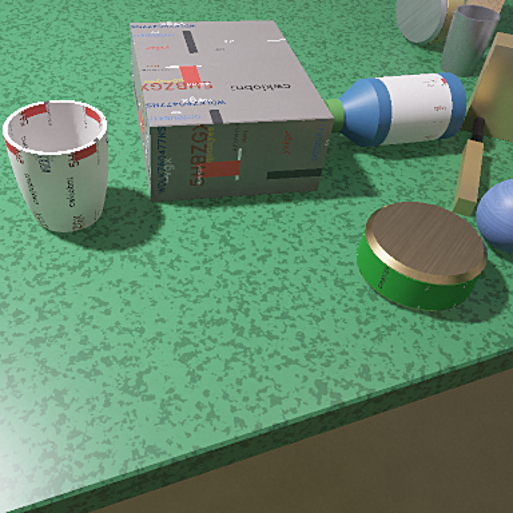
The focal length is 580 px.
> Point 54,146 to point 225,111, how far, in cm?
Around 13.6 cm.
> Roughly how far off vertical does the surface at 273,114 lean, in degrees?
Around 88°.
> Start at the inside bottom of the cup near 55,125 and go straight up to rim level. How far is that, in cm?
Around 7.4 cm.
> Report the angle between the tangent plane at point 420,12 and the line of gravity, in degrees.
Around 0°.
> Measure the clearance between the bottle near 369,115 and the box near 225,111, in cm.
Around 2.1 cm.
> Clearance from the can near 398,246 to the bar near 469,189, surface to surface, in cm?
Around 4.6 cm.
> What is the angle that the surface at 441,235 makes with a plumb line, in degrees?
Around 90°.
